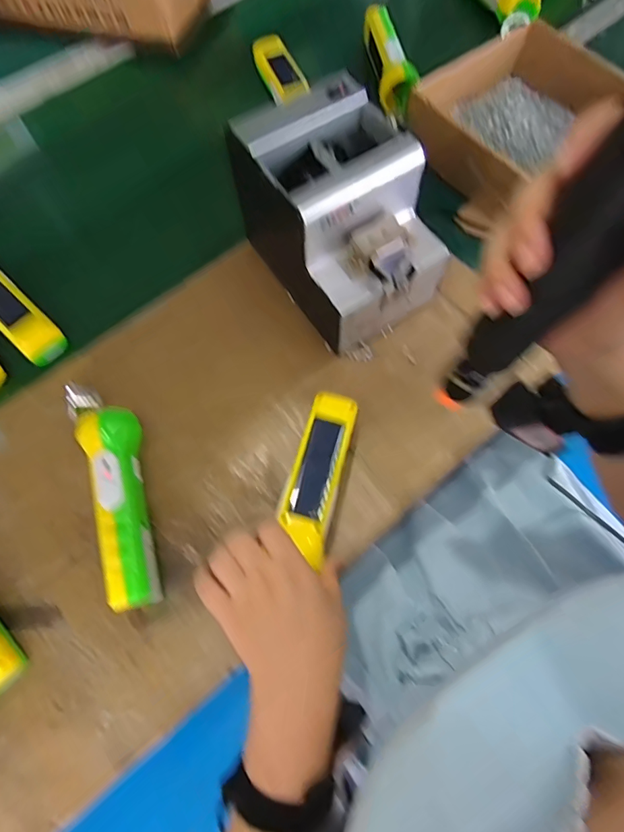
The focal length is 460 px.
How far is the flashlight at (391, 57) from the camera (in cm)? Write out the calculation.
Opposite edges: (371, 4), (404, 125)
Actual span: about 16.6 cm
Span in the image = sqrt((404 - 371)^2 + (125 - 4)^2) = 125 px
Depth = focal length * actual span / span in the image = 460 * 16.6 / 125 = 61.1 cm
